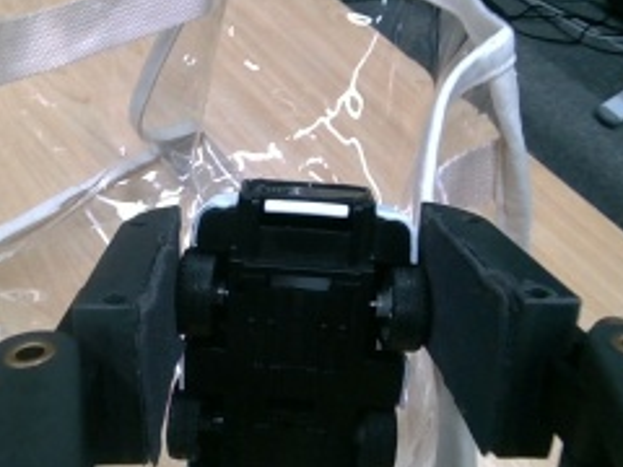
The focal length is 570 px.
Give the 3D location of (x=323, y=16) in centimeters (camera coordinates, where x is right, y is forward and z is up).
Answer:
(0.9, 46.9, 18.2)

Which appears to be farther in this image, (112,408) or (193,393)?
(193,393)

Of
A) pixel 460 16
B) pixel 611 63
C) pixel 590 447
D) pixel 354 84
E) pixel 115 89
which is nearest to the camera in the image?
pixel 590 447

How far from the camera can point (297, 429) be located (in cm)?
9.9

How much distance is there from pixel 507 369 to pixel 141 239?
2.18 inches

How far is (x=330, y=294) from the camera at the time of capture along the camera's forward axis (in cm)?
9.3

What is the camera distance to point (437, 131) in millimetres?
140

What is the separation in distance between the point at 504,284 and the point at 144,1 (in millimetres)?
224

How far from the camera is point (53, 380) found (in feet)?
0.19

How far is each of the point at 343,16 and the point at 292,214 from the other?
1.388 ft

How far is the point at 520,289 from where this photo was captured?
0.244ft

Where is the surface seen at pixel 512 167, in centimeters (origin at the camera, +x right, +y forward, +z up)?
(6.3, 18.4, 2.1)

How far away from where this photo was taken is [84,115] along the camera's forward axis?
355mm

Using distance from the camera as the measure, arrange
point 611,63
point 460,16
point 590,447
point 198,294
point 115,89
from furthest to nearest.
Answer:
point 611,63
point 115,89
point 460,16
point 198,294
point 590,447

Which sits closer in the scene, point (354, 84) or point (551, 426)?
point (551, 426)

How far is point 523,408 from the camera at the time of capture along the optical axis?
2.98 inches

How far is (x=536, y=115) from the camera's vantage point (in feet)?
4.80

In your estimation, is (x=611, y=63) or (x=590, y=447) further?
(x=611, y=63)

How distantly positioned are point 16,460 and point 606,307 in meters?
0.39

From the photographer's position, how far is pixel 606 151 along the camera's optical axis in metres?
1.45

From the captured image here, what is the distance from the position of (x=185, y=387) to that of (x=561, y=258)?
0.34 metres

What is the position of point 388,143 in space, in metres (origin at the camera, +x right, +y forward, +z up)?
(0.053, 0.405, 0.064)

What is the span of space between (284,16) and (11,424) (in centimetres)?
45.1
